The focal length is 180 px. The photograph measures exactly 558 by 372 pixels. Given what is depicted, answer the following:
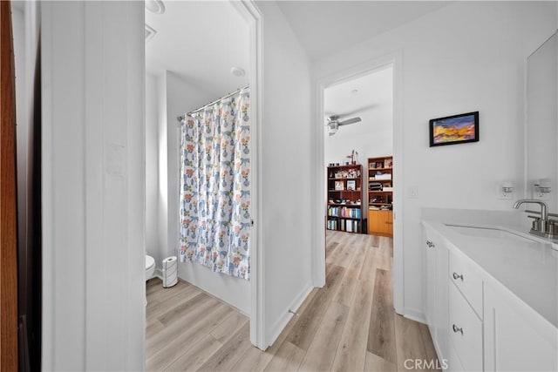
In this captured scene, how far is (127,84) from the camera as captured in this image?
0.48 m

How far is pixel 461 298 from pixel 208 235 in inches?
74.5

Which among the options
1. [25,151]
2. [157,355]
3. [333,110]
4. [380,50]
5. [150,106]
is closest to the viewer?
[25,151]

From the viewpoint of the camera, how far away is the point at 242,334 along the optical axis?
1377mm

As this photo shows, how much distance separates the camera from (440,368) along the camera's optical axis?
110 cm

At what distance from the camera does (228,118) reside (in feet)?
5.74

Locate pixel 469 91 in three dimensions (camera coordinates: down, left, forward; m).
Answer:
(-0.72, -1.45, 1.40)

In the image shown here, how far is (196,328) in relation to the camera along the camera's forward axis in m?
1.43

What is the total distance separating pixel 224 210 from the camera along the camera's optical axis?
1791 mm

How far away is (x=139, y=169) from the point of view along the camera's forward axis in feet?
1.69

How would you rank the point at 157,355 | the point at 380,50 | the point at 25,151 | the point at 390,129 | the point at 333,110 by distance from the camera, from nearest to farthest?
the point at 25,151, the point at 157,355, the point at 380,50, the point at 333,110, the point at 390,129

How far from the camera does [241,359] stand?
1.18 m

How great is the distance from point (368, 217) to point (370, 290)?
2807 mm

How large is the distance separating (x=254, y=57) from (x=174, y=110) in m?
1.41

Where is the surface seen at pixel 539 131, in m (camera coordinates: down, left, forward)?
(-0.35, -1.65, 1.17)

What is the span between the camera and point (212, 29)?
5.19 feet

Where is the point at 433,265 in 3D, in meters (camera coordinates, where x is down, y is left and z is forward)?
(0.53, -1.03, 1.23)

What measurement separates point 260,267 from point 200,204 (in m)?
1.14

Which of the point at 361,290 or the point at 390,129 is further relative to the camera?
the point at 390,129

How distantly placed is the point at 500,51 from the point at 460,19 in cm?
39

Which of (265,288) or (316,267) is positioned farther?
(316,267)

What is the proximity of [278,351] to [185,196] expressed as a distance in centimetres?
169

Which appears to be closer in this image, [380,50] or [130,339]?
[130,339]
